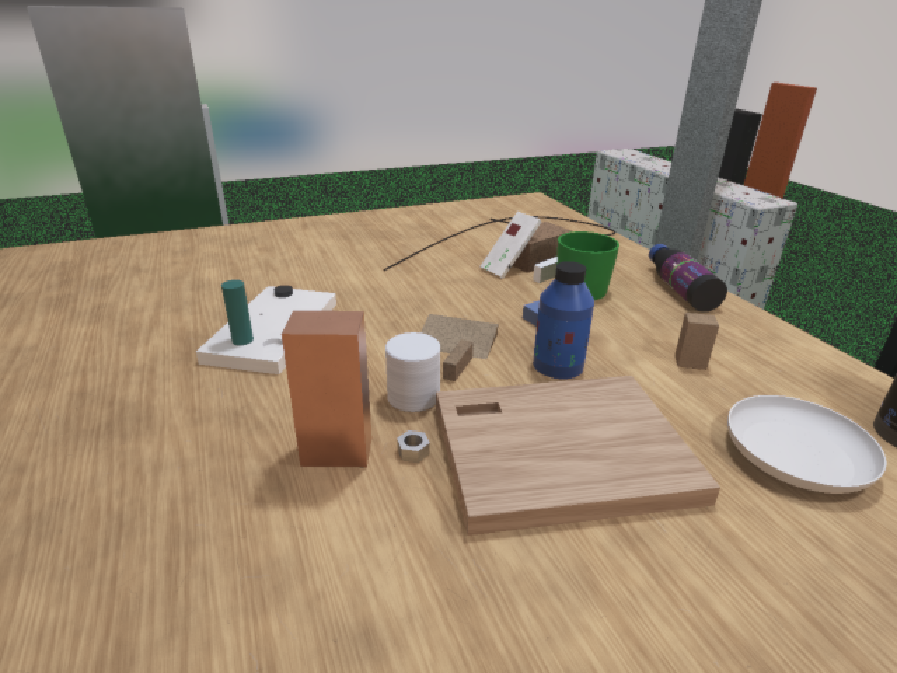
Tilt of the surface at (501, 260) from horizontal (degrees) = 45 degrees
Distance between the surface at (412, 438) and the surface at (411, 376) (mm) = 59mm
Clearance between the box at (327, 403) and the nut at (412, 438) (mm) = 24mm
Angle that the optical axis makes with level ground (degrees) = 30 degrees
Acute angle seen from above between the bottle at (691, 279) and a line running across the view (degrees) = 82 degrees
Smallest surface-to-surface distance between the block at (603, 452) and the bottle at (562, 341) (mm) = 31mm
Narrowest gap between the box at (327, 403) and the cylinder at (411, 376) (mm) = 49mm
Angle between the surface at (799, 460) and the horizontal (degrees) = 0 degrees
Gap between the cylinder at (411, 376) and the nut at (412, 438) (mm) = 43mm
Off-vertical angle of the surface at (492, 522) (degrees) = 0 degrees
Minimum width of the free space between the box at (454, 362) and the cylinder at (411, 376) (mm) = 18mm
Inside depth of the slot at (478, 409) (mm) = 9mm
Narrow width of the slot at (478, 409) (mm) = 16mm
